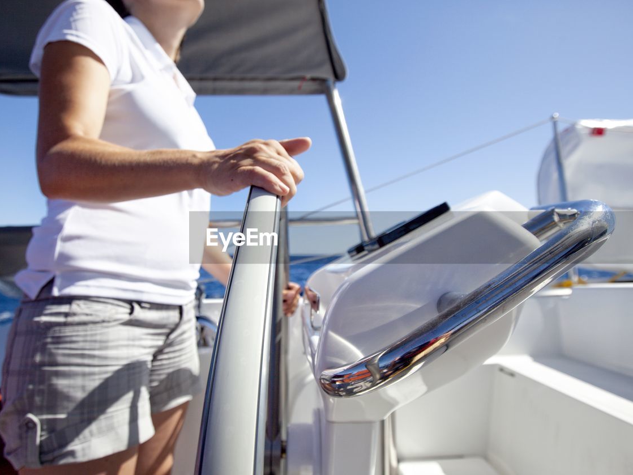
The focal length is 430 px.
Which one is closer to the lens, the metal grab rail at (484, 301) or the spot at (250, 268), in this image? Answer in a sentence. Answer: Measured from the camera, the closer of the metal grab rail at (484, 301) and the spot at (250, 268) is the spot at (250, 268).
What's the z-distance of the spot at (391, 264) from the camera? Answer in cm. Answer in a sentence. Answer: The spot at (391, 264) sits 53.5 cm from the camera.
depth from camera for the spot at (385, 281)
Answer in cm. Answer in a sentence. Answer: In camera coordinates, the spot at (385, 281) has a depth of 53.4 cm.
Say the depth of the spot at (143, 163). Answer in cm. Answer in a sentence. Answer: The spot at (143, 163) appears at a camera distance of 53.0 cm.
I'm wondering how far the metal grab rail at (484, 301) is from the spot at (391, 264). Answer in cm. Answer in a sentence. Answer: As the crow flies, the spot at (391, 264) to the metal grab rail at (484, 301) is 12.5 cm.
